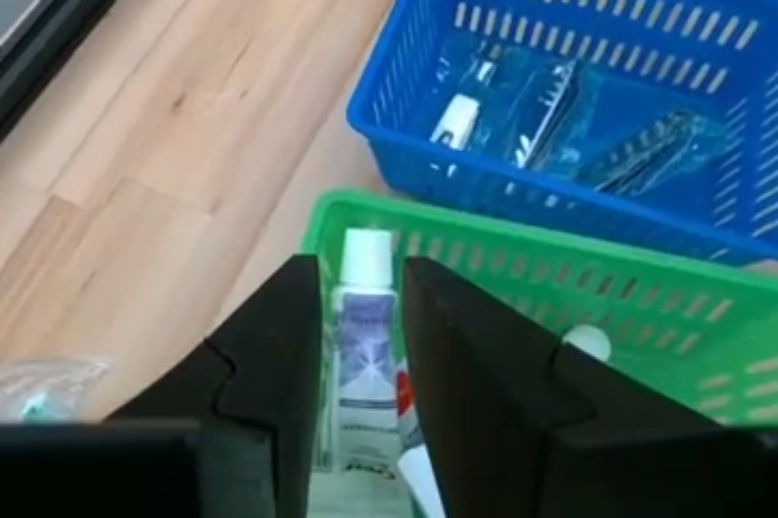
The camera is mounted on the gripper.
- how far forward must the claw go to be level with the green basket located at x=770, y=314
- ~9 cm
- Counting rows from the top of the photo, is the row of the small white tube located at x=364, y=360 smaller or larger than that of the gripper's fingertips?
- Larger
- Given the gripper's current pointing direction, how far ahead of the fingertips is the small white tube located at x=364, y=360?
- ~9 cm
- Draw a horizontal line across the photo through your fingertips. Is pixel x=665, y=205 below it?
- No
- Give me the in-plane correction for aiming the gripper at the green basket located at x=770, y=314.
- Right 13 cm; down 6 cm
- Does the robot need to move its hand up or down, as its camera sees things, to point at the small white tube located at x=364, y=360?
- Down
